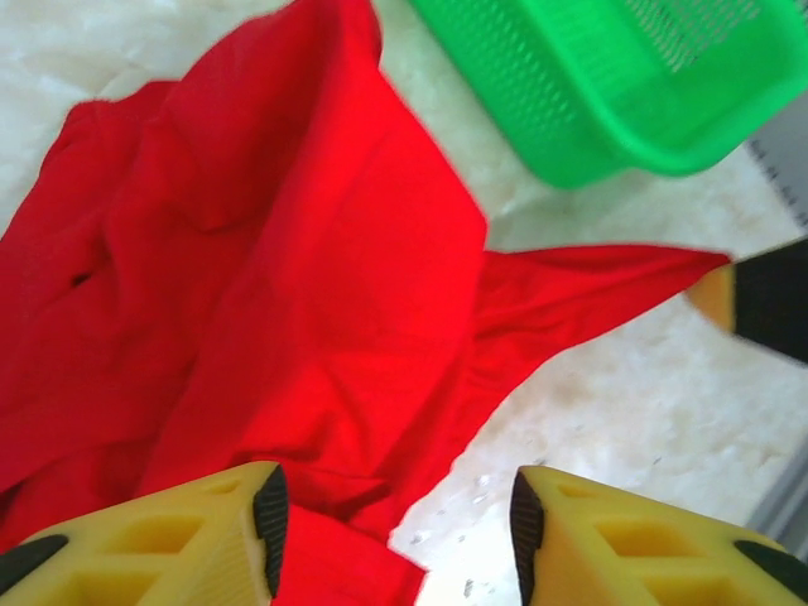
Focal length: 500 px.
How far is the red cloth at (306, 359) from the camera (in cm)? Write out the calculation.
Physical size ≈ 25.0 cm
Edge pixels: (42, 171), (450, 462)
Size in the image = √((450 − 42)² + (462 − 171)²) = 501 px
Distance = focal length × physical size ÷ size in the image = 500 × 25.0 ÷ 501 = 25.0 cm
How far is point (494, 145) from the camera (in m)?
0.36
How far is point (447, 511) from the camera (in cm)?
27.3
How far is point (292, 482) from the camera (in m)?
0.20
